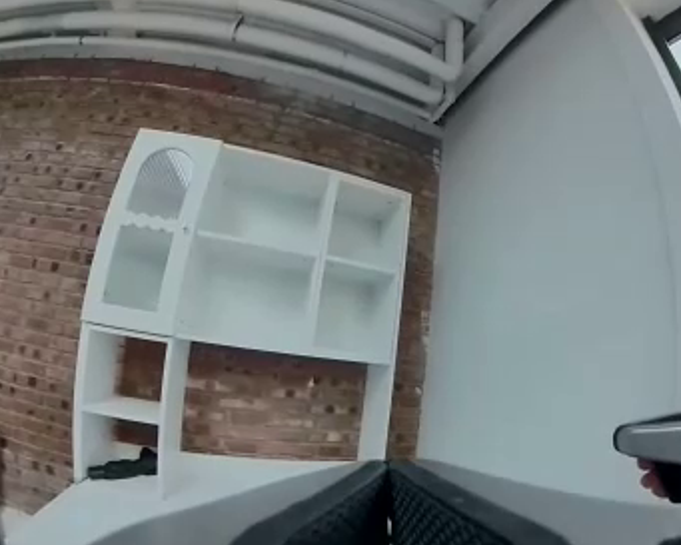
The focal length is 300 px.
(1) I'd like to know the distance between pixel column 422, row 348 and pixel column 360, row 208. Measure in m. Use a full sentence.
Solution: Measured point to point, pixel column 422, row 348 and pixel column 360, row 208 are 0.700 metres apart.
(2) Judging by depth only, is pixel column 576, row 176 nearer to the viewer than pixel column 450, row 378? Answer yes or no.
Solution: Yes
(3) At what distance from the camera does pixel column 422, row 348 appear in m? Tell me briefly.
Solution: Pixel column 422, row 348 is at a depth of 1.346 metres.
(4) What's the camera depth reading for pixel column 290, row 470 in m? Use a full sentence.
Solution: In this image, the depth of pixel column 290, row 470 is roughly 1.003 metres.
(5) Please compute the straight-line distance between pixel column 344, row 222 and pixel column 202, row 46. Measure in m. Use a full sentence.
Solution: In the real scene, pixel column 344, row 222 and pixel column 202, row 46 are separated by 1.063 metres, point to point.
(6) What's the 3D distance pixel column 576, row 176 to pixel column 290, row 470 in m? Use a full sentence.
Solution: A straight line from pixel column 576, row 176 to pixel column 290, row 470 would be 1.400 metres long.
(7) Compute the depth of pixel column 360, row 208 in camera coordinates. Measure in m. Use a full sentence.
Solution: The distance from the camera to pixel column 360, row 208 comes out to 1.219 metres.
